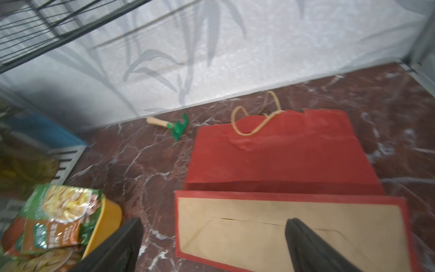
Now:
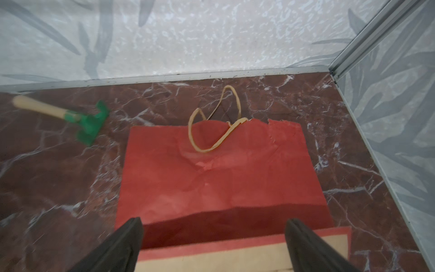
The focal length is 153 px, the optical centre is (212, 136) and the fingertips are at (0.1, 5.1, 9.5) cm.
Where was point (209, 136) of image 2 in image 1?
[250, 126]
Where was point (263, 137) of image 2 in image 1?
[300, 125]
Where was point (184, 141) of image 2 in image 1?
[232, 132]
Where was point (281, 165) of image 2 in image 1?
[320, 148]
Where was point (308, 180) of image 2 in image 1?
[354, 160]
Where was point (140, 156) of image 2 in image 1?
[202, 144]
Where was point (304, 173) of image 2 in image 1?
[349, 155]
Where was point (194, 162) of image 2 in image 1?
[239, 146]
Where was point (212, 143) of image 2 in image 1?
[251, 130]
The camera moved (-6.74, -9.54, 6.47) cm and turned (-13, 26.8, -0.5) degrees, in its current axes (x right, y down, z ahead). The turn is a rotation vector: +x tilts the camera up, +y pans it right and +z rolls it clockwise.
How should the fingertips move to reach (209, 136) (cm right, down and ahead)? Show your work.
In image 1: (250, 126)
Lens distortion: small
Without the rotation = (250, 126) rotated by (13, -26.8, 0.5) degrees = (177, 89)
Shift in y = 89 - 136 = -47 px
Pixels from centre = 89 - 136 = -47 px
Depth = (focal length * move down - pixels from centre * move ahead) / shift = (153 * (-9.54) - (-47) * 6.47) / (-47) = (-1459.62 - (-304.09)) / (-47) = -1155.53 / (-47) = 24.6 cm
Right of the camera = (x - centre x) * depth / focal length = (209 - 212) * 24.6 / 153 = -0.5 cm
Down from the camera = (y - centre y) * depth / focal length = (136 - 136) * 24.6 / 153 = 0.0 cm
From the fingertips = (right, down, depth) - fingertips = (-0.5, 0.0, 24.6) - (0.1, 5.1, 9.5) = (-0.6, -5.1, 15.1) cm
Between the fingers? no
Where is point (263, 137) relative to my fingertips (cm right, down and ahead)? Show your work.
In image 1: (300, 125)
Lens distortion: small
Without the rotation = (300, 125) rotated by (13, -26.8, 0.5) degrees = (222, 93)
Shift in y = 93 - 137 = -44 px
Pixels from centre = 93 - 136 = -43 px
Depth = (focal length * move down - pixels from centre * move ahead) / shift = (153 * (-9.54) - (-43) * 6.47) / (-44) = (-1459.62 - (-278.21)) / (-44) = -1181.41 / (-44) = 26.9 cm
Right of the camera = (x - centre x) * depth / focal length = (263 - 212) * 26.9 / 153 = 9.0 cm
Down from the camera = (y - centre y) * depth / focal length = (137 - 136) * 26.9 / 153 = 0.2 cm
From the fingertips = (right, down, depth) - fingertips = (9.0, 0.2, 26.9) - (0.1, 5.1, 9.5) = (8.9, -4.9, 17.4) cm
Between the fingers? no
